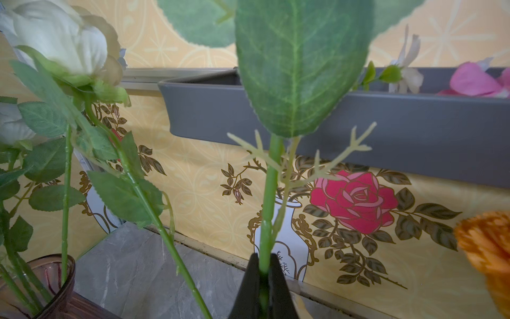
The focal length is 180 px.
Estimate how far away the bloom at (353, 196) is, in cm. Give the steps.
Real size ≈ 11.4 cm
Opposite edges: (329, 180), (392, 222)
Size in pixels = √((392 - 329)² + (222 - 180)²) = 76 px
Distance from the camera = focal length · real size / size in pixels = 180 · 11.4 / 76 = 27.0 cm
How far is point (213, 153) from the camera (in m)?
0.354
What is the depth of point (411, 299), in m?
0.328
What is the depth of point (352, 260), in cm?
33.9
